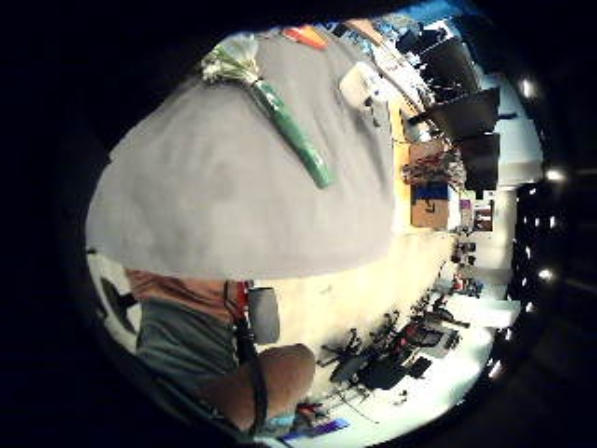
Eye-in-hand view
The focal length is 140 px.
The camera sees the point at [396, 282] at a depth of 1440 millimetres.
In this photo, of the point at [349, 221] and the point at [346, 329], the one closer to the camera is the point at [349, 221].
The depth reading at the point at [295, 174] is 254 millimetres.
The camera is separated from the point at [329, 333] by 1038 millimetres.
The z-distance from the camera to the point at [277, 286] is 845 millimetres.
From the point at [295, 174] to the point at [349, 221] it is 158 millimetres.
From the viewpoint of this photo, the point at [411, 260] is 1532 millimetres away.
